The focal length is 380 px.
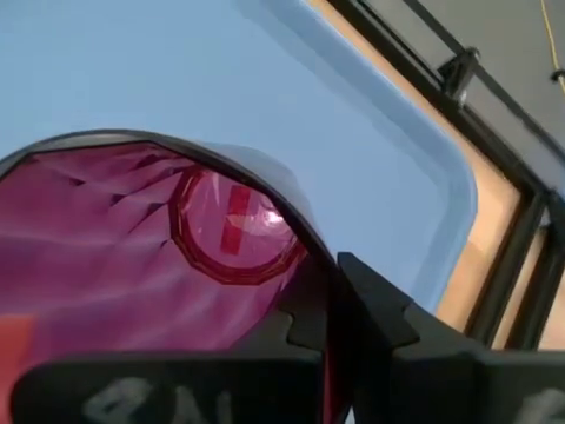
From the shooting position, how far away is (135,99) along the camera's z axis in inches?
12.14

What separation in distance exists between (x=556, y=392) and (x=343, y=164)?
327mm

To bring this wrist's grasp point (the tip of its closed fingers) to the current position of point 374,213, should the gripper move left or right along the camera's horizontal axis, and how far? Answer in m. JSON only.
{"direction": "right", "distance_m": 0.071}

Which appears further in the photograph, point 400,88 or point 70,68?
point 400,88

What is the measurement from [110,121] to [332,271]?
0.262 m

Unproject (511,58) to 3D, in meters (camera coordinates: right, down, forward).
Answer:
(1.099, -0.736, 1.784)

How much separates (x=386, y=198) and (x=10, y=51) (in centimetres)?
32.6

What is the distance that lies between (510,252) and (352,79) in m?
0.231

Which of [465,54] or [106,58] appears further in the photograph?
[465,54]

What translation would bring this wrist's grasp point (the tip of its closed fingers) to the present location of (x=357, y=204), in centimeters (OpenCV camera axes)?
(5.4, -2.6, 23.9)

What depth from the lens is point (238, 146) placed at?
1.066ft

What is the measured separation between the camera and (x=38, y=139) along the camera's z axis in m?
0.279

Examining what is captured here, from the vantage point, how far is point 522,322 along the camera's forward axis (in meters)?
0.347

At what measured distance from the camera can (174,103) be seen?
12.51 inches

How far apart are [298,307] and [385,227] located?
0.291 meters

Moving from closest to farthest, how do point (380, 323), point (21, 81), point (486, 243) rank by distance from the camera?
1. point (380, 323)
2. point (21, 81)
3. point (486, 243)

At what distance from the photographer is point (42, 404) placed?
0.036 metres

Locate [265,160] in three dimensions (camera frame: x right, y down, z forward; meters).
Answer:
(-0.014, -0.044, 0.331)

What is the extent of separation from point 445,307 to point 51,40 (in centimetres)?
38.8

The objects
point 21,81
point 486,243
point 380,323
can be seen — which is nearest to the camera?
point 380,323

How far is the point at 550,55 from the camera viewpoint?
6.216 ft

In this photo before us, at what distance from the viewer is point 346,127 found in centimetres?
36.5

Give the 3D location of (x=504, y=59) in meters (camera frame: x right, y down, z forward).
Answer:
(1.052, -0.722, 1.765)

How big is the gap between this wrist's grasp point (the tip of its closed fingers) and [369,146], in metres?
0.280

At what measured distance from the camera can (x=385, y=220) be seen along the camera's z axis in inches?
13.88

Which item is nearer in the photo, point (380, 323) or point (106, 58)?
point (380, 323)

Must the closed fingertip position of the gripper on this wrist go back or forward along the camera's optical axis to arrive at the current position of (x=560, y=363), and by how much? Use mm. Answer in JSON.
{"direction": "back", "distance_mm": 75}
